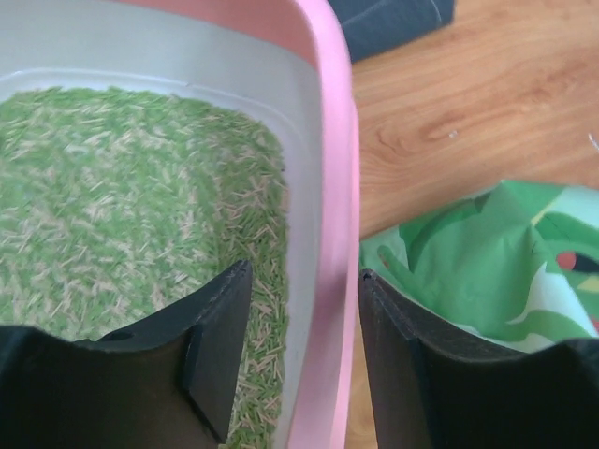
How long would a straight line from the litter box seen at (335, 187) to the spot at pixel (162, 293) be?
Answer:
17.4 cm
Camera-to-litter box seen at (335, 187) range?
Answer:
14.8 cm
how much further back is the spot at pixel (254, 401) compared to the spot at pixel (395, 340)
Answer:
17.3 cm
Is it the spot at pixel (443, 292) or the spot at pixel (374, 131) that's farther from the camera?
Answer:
the spot at pixel (374, 131)
